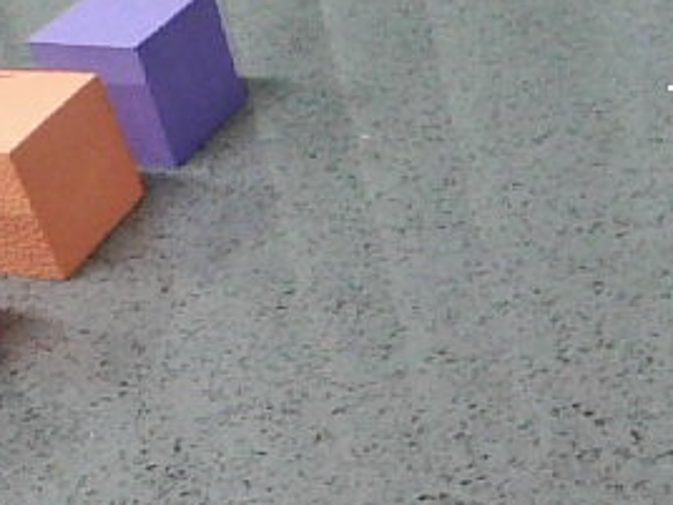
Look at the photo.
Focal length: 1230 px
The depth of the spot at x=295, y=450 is 38.5 cm.
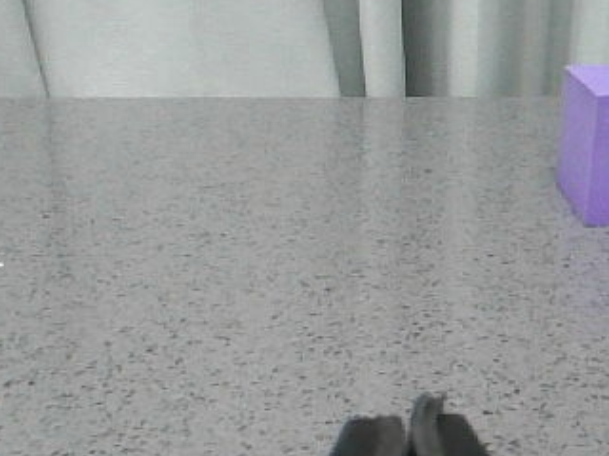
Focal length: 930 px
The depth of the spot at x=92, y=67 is 65.0 cm.
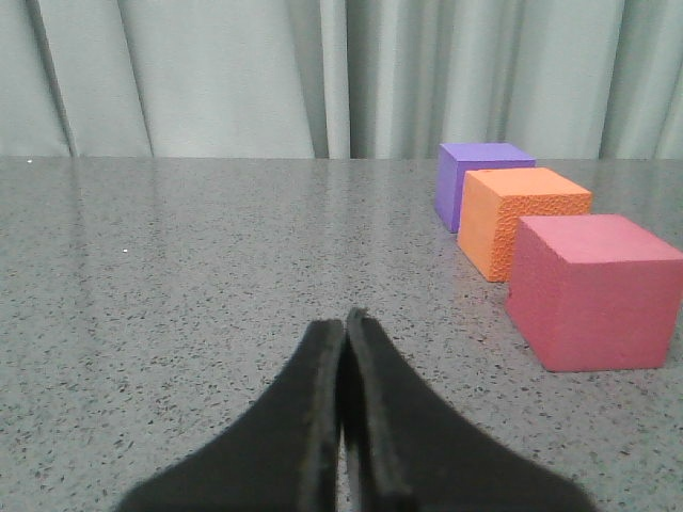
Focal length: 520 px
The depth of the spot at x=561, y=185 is 34.1 cm.
